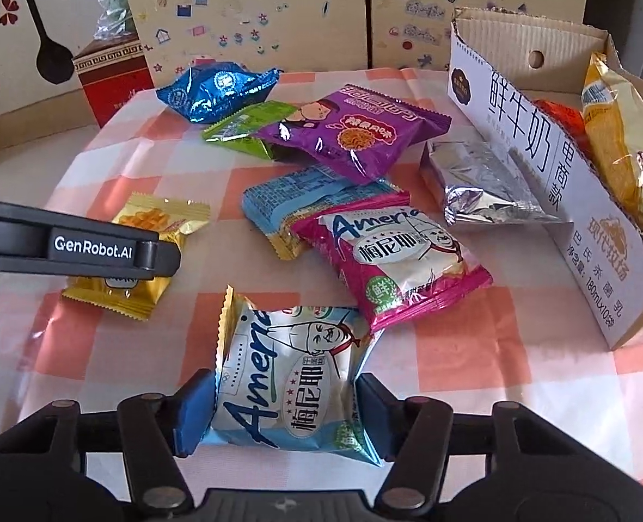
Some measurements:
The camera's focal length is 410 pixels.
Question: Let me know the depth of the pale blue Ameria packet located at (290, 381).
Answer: 5.0 inches

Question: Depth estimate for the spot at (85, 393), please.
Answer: 6.6 inches

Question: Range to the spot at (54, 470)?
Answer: 2.0 inches

